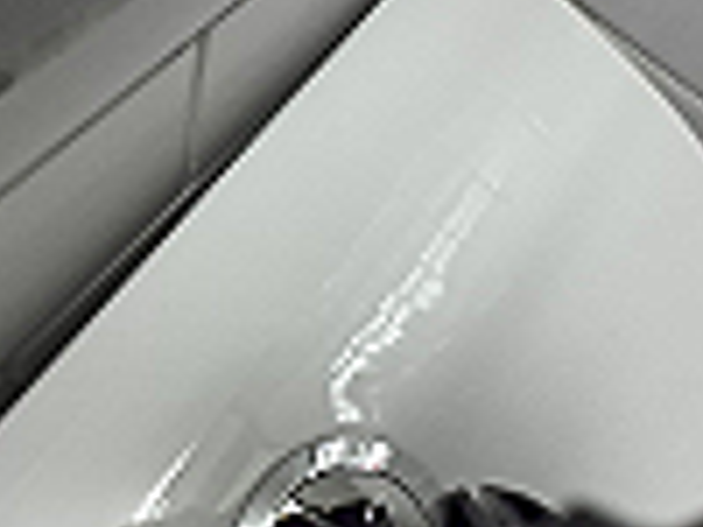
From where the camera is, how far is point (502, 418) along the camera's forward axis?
0.177m

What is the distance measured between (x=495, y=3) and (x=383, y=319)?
0.465ft

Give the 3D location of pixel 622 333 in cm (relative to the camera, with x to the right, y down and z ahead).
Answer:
(8.7, 2.3, 19.9)

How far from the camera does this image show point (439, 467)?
0.168 m

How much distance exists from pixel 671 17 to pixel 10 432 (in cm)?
30.5

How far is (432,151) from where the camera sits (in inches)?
8.25

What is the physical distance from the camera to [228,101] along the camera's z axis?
197 mm

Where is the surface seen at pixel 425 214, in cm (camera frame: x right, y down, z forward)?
(2.3, -1.6, 19.9)

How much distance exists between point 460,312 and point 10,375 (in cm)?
13.5

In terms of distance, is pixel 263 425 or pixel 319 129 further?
pixel 319 129

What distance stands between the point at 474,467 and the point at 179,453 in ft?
0.255

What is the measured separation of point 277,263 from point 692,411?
0.450 feet

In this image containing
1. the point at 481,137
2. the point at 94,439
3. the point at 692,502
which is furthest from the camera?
the point at 481,137

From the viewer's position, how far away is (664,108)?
248 millimetres

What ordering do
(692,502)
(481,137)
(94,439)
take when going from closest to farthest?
(94,439), (692,502), (481,137)

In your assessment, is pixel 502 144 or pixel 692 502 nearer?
pixel 692 502

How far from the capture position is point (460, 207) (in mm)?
203

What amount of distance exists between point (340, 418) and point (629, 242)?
0.120 metres

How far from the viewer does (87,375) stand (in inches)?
6.16

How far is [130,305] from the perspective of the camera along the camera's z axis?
0.545 ft

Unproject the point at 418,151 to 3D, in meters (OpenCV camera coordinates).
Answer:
(0.022, -0.037, 0.208)

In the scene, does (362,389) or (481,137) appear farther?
(481,137)

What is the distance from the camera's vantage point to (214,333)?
168mm
